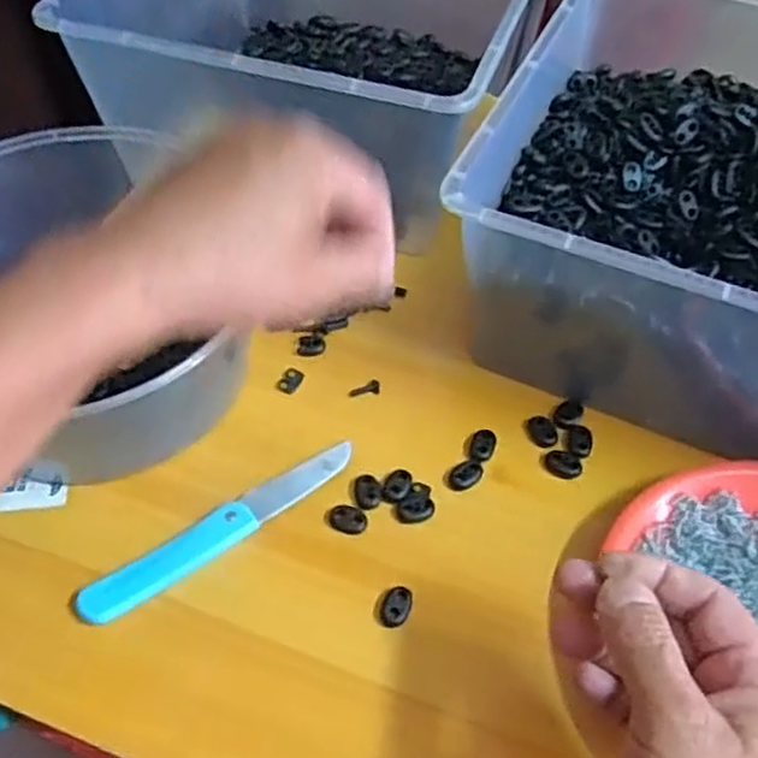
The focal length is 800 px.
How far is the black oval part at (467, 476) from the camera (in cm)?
47.1
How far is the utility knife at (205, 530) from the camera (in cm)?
44.4
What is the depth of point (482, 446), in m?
0.481
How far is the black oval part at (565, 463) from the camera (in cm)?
47.9
